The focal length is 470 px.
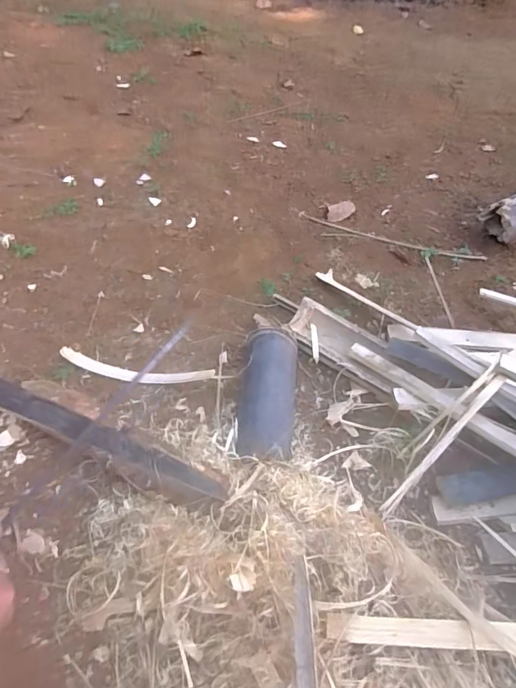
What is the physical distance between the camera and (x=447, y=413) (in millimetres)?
749

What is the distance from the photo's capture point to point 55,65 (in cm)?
151.1

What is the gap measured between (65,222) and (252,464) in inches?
28.05

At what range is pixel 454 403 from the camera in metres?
0.751

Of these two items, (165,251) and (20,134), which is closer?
(165,251)

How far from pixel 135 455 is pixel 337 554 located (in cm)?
29.4

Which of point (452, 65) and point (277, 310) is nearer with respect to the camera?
point (277, 310)

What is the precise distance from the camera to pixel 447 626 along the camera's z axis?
22.19 inches

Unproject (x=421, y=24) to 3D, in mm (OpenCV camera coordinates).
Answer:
(747, -1456, 2020)

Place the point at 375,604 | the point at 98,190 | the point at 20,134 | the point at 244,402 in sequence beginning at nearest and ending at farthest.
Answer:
the point at 375,604 → the point at 244,402 → the point at 98,190 → the point at 20,134

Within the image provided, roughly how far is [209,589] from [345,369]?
0.410m

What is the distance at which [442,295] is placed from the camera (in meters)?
1.013

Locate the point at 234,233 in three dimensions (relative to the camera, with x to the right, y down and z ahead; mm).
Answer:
(-53, -259, 1095)

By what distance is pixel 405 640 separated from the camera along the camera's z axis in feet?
1.839

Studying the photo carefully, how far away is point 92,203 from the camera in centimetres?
110.5

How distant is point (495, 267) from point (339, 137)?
25.33 inches

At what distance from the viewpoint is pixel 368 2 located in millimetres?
2108

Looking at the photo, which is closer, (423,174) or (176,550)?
(176,550)

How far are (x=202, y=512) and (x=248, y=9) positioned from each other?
2.237m

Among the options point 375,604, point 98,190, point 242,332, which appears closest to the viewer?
point 375,604

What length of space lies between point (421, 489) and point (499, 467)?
0.132m

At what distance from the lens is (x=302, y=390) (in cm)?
84.2

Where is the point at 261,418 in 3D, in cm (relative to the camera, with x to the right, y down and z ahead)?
(0.7, 11.1, 72.6)
